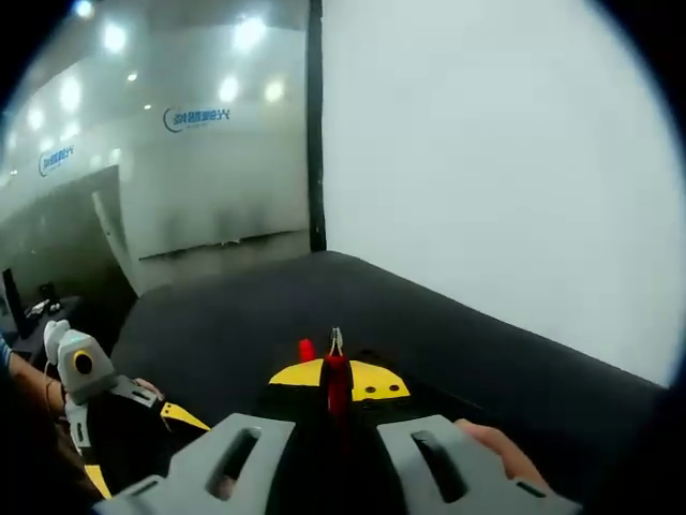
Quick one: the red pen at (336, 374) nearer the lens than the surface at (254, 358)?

yes

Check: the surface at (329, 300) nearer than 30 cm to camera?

no

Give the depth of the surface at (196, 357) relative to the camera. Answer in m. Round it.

0.27

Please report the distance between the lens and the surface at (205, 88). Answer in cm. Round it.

50

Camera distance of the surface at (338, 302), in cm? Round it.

46

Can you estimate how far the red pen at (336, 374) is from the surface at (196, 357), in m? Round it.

0.29

